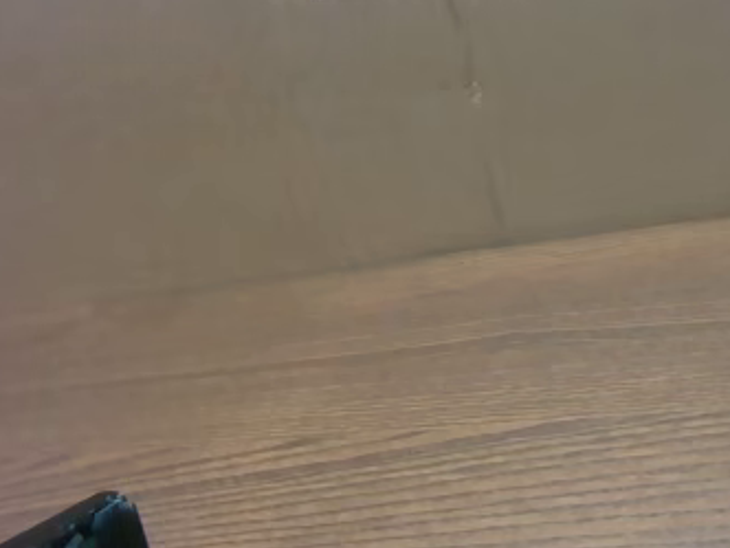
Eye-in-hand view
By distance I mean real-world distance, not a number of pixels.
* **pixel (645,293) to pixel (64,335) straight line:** 21.5 in
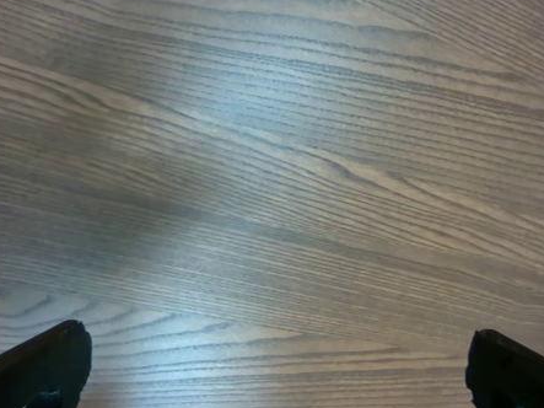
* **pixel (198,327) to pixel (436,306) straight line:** 9.3 in
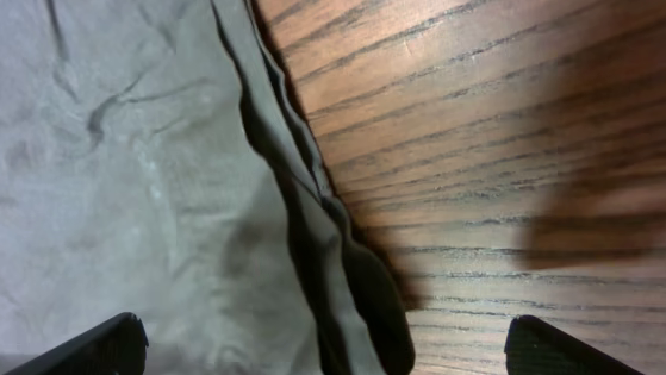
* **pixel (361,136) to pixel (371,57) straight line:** 0.9 in
